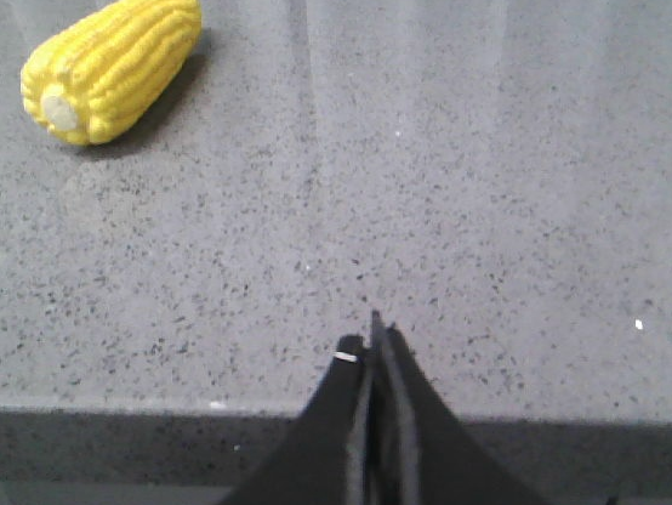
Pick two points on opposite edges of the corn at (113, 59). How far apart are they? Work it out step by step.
Actual size ~ 5.4 cm
Edges: (86, 17), (147, 109)
Size in the image = sqrt((147 - 86)**2 + (109 - 17)**2) = 110 px
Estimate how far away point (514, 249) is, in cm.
22.3
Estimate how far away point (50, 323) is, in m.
0.198
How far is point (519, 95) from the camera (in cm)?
33.3
